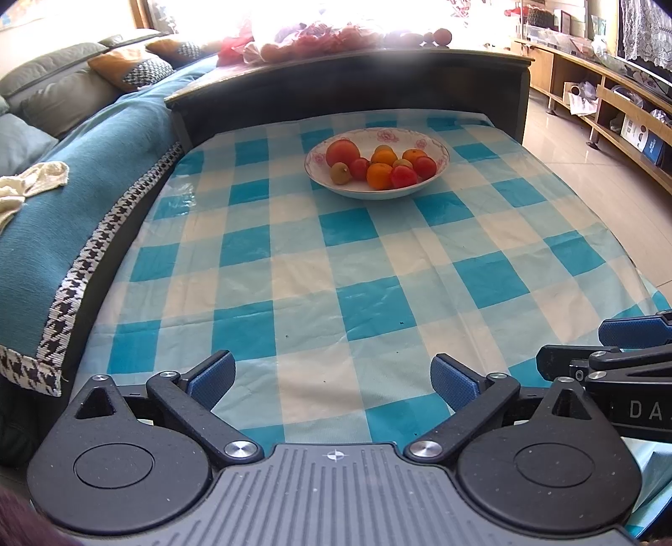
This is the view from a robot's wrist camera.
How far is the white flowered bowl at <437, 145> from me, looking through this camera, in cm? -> 37.3 centimetres
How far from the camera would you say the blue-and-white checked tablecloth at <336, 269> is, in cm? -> 29.2 centimetres
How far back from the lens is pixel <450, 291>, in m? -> 0.256 metres
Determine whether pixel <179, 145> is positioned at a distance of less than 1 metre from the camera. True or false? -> true
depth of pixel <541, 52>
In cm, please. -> 105.4 centimetres
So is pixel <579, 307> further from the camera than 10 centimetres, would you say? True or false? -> true
